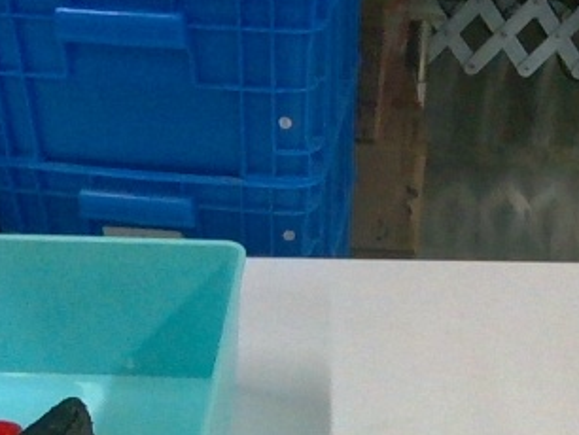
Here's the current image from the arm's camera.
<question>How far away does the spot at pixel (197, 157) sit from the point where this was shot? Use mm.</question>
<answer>662</answer>
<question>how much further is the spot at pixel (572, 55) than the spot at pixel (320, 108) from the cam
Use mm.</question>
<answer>846</answer>
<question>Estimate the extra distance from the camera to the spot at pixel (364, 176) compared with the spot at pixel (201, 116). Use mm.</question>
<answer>446</answer>
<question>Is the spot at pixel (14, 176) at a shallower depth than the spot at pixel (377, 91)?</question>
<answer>Yep.</answer>
